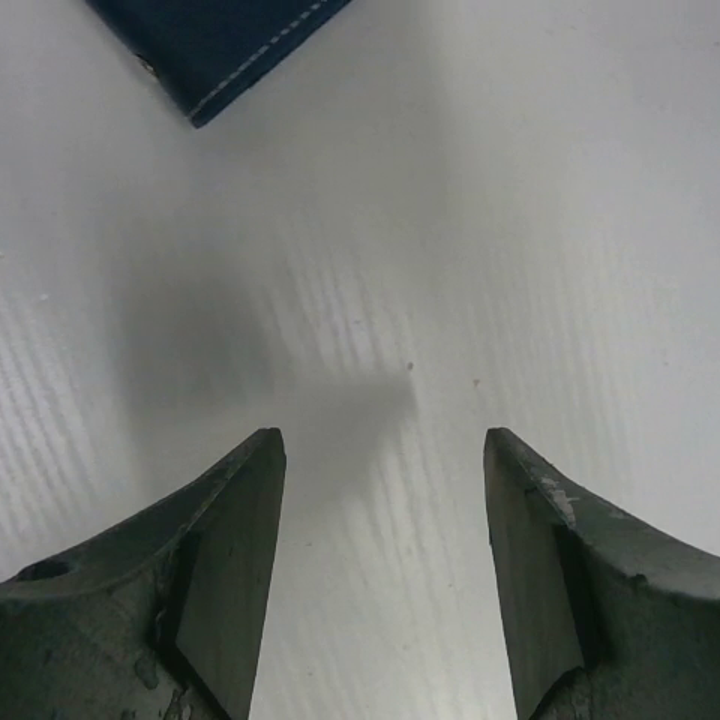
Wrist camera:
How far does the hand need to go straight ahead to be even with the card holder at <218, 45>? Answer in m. approximately 0.055 m
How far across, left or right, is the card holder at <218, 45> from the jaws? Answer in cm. 3.3 cm left
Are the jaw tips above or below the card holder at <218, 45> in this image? below
